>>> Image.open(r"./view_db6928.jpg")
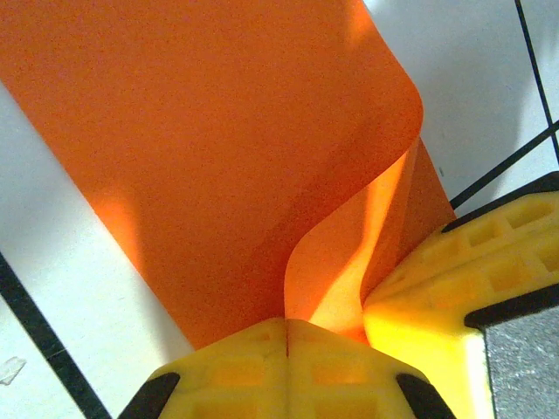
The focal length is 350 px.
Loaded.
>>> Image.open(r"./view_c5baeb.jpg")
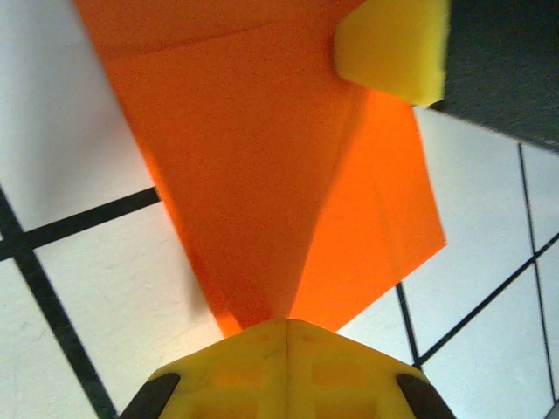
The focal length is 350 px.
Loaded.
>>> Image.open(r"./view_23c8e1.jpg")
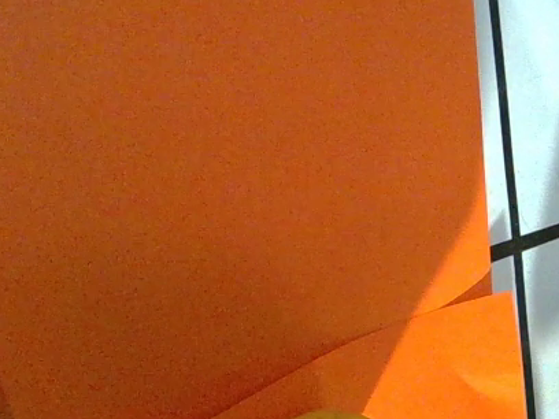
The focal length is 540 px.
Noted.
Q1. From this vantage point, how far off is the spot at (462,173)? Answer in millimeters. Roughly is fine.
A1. 116

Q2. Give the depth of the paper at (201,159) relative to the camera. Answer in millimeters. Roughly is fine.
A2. 81

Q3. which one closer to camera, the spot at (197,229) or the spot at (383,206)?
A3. spot at (197,229)

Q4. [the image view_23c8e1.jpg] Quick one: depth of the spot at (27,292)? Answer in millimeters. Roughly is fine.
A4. 67

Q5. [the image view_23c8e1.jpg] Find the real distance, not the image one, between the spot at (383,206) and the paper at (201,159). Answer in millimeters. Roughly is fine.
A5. 37

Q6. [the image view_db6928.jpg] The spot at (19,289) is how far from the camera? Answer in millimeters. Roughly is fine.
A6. 70

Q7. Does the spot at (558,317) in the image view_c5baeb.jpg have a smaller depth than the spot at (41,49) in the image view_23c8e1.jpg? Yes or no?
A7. No.

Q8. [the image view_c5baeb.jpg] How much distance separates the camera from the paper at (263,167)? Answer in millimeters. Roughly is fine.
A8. 98

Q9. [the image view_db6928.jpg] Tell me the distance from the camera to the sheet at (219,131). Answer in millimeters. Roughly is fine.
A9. 87

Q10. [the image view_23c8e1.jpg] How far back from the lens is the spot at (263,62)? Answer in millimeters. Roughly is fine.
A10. 88

